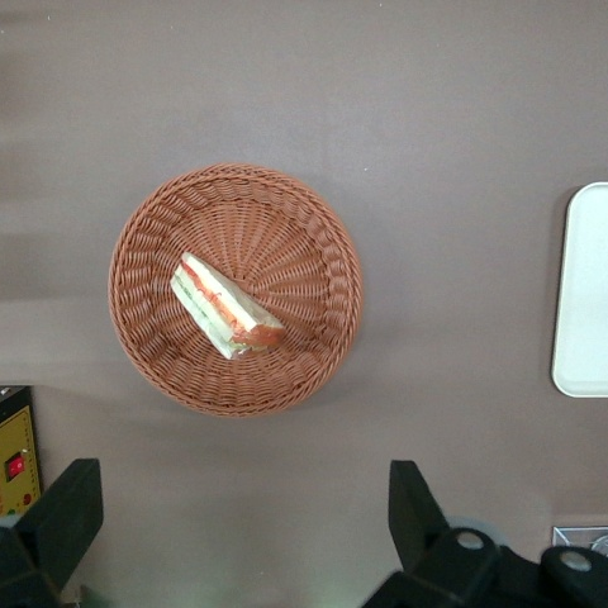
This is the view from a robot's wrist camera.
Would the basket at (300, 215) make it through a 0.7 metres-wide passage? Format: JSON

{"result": true}

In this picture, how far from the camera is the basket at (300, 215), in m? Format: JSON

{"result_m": 0.573}

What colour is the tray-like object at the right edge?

It is white.

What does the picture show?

A top-down view of a grey surface with a sandwich in a round woven basket, a white tray-like object at the right edge, part of a yellow and black device at the left, and dark gripper fingers along the bottom.

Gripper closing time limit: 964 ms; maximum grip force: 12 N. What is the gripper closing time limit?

The gripper closing time limit is 964 ms.

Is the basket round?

Yes, it's round.

